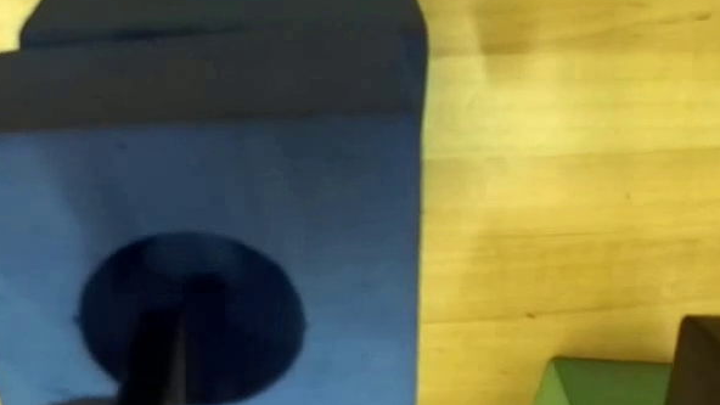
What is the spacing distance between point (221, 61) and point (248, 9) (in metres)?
0.03

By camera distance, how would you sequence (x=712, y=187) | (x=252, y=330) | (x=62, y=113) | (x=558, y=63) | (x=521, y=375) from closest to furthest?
1. (x=62, y=113)
2. (x=252, y=330)
3. (x=558, y=63)
4. (x=712, y=187)
5. (x=521, y=375)

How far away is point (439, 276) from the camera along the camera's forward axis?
0.775 ft

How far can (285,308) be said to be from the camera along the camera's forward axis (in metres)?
0.15

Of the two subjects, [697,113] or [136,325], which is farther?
[697,113]

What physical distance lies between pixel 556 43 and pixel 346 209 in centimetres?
9.1

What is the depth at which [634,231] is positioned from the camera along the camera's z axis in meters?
0.23

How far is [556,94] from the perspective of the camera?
0.21 meters

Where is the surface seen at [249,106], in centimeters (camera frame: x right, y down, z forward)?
(-1.6, -1.4, 12.8)

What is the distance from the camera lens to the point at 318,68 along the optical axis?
0.456ft

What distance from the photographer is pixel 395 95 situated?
130mm

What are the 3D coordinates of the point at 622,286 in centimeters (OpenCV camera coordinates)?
(6.8, 2.2, 24.1)

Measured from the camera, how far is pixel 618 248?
0.23 m

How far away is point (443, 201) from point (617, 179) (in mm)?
41

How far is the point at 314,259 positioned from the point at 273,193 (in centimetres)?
1.3

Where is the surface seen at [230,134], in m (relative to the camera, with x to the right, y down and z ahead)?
(-0.018, -0.010, 0.125)

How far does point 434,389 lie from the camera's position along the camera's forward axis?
257 mm

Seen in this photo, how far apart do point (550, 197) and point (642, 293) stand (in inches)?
1.62

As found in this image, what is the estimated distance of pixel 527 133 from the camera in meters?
0.21

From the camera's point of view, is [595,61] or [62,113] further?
[595,61]

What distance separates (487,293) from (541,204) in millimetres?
30

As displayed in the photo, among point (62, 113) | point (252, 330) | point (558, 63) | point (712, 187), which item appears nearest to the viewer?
point (62, 113)

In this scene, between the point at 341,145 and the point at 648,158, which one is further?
the point at 648,158
